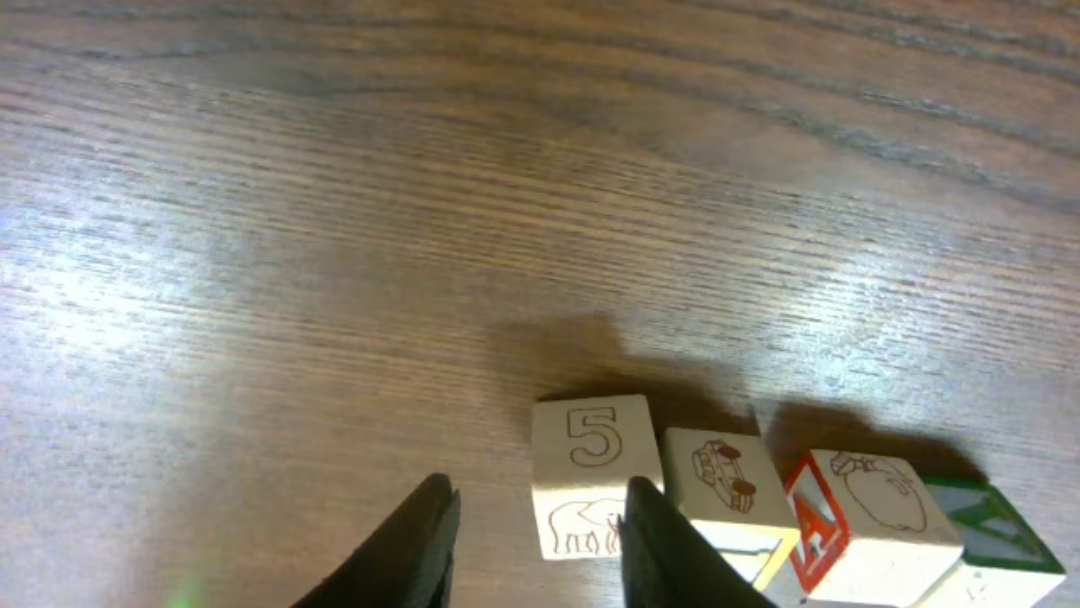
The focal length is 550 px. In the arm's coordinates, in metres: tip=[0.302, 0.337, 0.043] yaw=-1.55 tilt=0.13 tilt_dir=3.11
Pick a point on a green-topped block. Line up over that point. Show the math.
Green-topped block: at (1006, 573)
Where the gripper would land: (537, 334)
Gap right in the image ≈ 0.122 m
Gap up in the image ≈ -0.055 m
Image right, in the arm's axes = (cos(yaw), sin(yaw)) = (cos(-1.55), sin(-1.55)) = (0.021, -1.000)
Image up, in the arm's axes = (-sin(yaw), cos(yaw)) = (1.000, 0.021)
Move = gap right × image right + gap up × image up = 0.122 × (0.021, -1.000) + (-0.055) × (1.000, 0.021) = (-0.052, -0.123) m
Target = tip + move = (0.302, 0.337) + (-0.052, -0.123) = (0.250, 0.214) m
Distance to move = √((-0.052)² + (-0.123)²) = 0.134 m
Lined up before the move (within 0.02 m)? 0.134 ≥ 0.02, so no
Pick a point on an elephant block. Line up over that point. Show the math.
Elephant block: at (880, 548)
Where the gripper would land: (537, 334)
Gap right in the image ≈ 0.086 m
Gap up in the image ≈ -0.044 m
Image right, in the arm's axes = (cos(yaw), sin(yaw)) = (cos(-1.55), sin(-1.55)) = (0.021, -1.000)
Image up, in the arm's axes = (-sin(yaw), cos(yaw)) = (1.000, 0.021)
Move = gap right × image right + gap up × image up = 0.086 × (0.021, -1.000) + (-0.044) × (1.000, 0.021) = (-0.042, -0.087) m
Target = tip + move = (0.302, 0.337) + (-0.042, -0.087) = (0.260, 0.250) m
Distance to move = √((-0.042)² + (-0.087)²) = 0.097 m
Lined up before the move (within 0.02 m)? 0.097 ≥ 0.02, so no
